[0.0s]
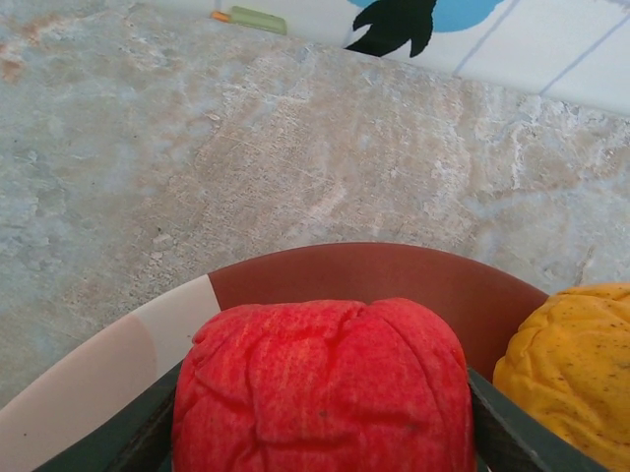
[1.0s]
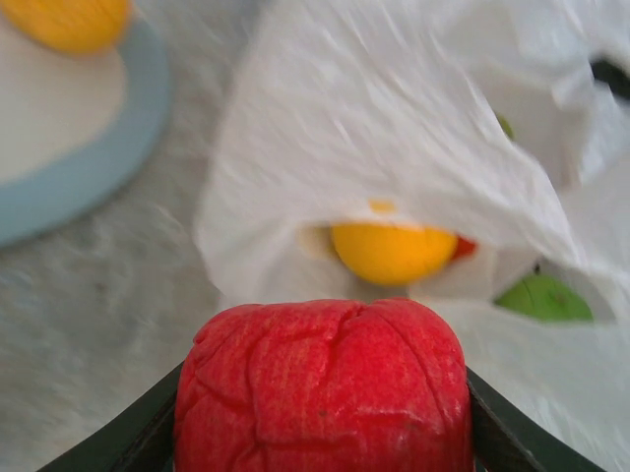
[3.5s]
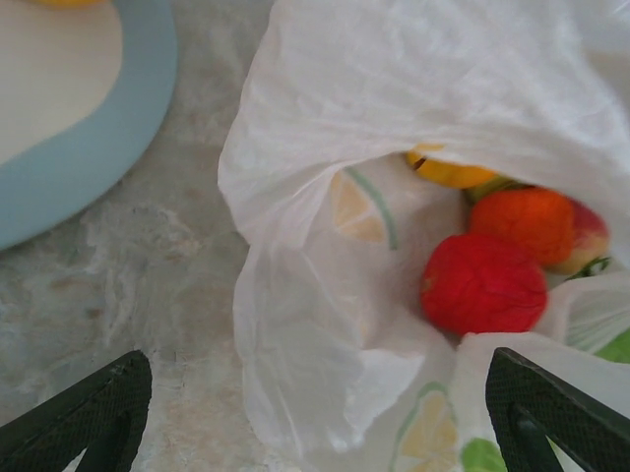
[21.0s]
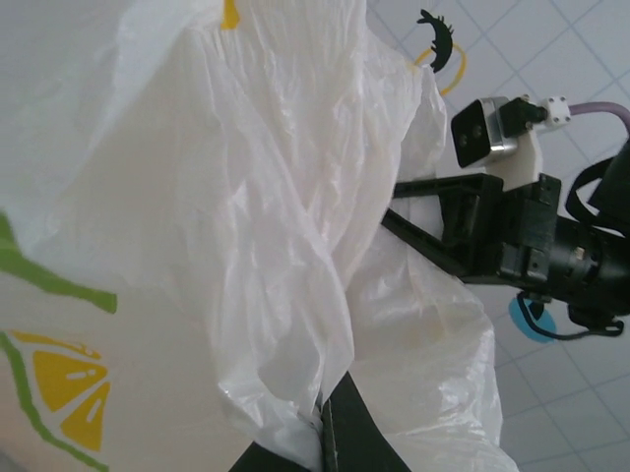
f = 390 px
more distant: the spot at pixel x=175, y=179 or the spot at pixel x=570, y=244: the spot at pixel x=570, y=244
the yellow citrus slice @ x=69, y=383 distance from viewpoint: 15.8 cm
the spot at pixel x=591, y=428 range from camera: 58.4 cm
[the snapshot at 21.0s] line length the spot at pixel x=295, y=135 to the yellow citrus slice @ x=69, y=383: 13.8 cm
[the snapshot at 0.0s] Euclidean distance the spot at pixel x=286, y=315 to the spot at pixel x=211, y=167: 7.2 cm
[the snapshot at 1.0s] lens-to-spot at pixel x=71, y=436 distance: 16.8 cm
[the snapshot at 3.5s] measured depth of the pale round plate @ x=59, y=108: 17.4 cm
